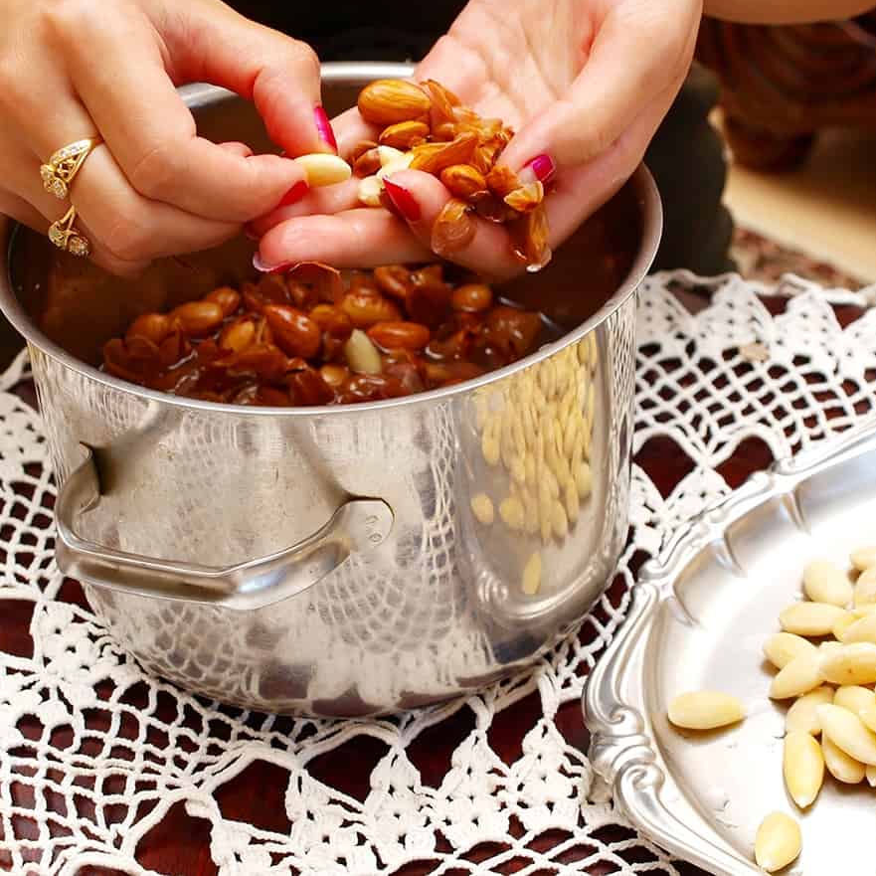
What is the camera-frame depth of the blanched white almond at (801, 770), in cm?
42.5
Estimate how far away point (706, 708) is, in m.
0.443
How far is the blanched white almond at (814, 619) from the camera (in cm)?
47.4
